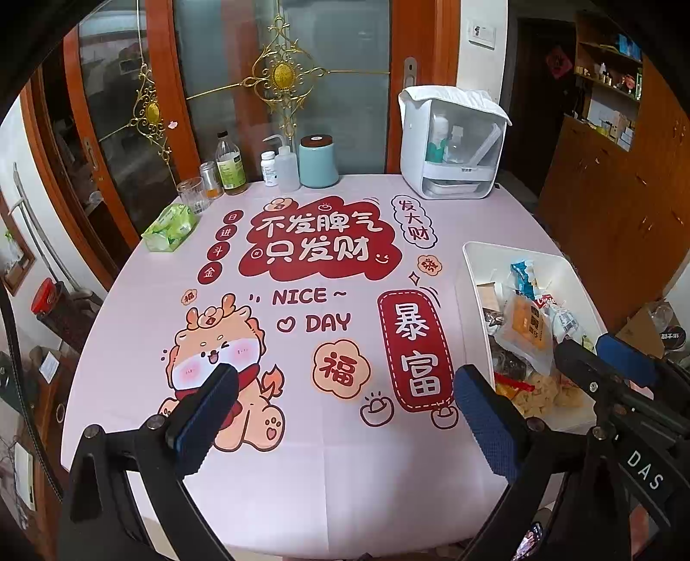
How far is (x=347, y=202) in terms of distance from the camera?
655mm

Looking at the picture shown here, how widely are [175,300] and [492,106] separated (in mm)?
868

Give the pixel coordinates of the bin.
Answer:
[475, 276]

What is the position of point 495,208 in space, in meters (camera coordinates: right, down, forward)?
(0.442, -0.244, 0.653)

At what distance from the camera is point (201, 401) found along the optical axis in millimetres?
78

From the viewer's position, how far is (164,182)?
2.528ft

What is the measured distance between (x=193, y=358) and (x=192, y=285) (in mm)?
173

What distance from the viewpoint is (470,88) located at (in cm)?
54.0

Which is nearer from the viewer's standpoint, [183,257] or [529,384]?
[529,384]

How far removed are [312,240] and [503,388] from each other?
1.487ft

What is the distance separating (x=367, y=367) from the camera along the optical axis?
0.367m

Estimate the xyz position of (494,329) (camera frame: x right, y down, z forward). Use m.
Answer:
(0.215, 0.052, 0.330)

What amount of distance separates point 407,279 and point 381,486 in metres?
0.345

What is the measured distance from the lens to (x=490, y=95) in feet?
1.798

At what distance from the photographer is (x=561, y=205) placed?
1.525m

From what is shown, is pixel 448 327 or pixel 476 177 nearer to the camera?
pixel 448 327

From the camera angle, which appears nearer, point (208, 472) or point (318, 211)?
point (208, 472)

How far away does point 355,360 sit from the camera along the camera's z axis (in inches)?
14.81
